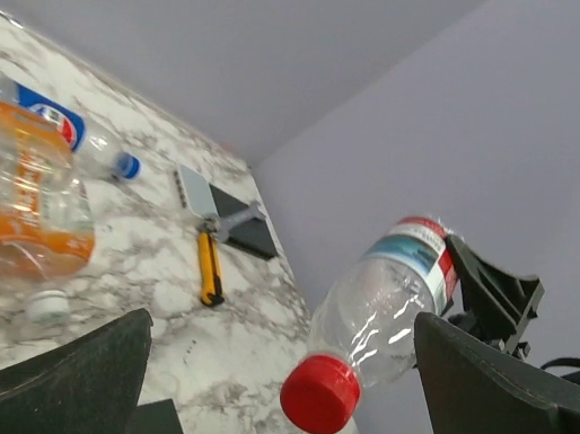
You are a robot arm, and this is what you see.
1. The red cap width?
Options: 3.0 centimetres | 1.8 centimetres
3.0 centimetres
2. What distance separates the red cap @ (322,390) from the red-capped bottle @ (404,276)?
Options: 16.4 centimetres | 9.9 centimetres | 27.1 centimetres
9.9 centimetres
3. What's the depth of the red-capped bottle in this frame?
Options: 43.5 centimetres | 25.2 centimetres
25.2 centimetres
